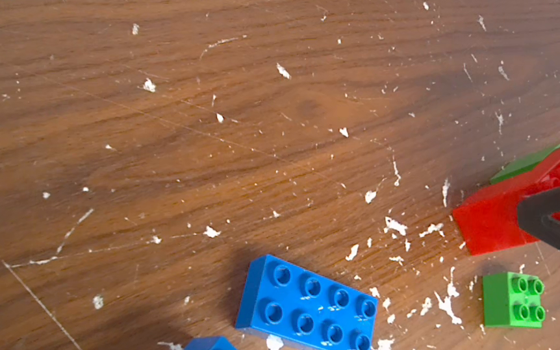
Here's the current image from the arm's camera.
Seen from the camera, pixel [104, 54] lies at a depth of 7.9 inches.
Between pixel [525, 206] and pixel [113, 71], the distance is 8.5 inches.
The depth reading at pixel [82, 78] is 7.6 inches.
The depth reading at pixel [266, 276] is 7.4 inches.
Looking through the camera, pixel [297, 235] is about 8.8 inches away.
